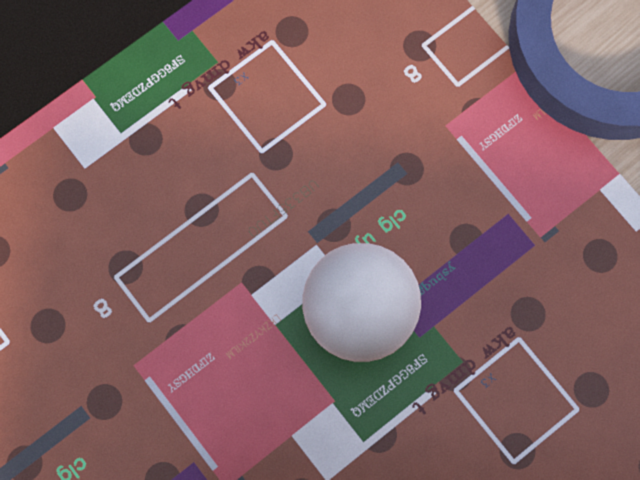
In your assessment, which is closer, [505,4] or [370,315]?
[370,315]

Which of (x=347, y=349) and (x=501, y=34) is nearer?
(x=347, y=349)

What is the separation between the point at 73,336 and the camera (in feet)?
1.84

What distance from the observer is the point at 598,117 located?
1.843 feet

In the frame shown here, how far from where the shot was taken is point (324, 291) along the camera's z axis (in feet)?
1.69

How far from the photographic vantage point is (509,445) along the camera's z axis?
0.55 meters

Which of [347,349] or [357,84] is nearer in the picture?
[347,349]

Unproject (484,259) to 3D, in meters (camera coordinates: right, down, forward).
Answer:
(0.084, 0.010, 0.571)

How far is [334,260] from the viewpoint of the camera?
0.52 m

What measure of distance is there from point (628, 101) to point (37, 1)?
750mm

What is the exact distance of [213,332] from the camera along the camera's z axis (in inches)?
22.14

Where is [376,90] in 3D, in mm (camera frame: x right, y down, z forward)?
(30, -79, 590)

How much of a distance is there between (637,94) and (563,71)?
0.04m

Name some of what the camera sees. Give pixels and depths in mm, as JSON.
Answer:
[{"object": "ball", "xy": [361, 302], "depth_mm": 509}]

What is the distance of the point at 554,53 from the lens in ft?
1.87

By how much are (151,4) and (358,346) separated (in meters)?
0.91

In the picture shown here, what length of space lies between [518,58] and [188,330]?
0.719ft

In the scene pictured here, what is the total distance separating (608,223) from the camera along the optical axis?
57.5cm
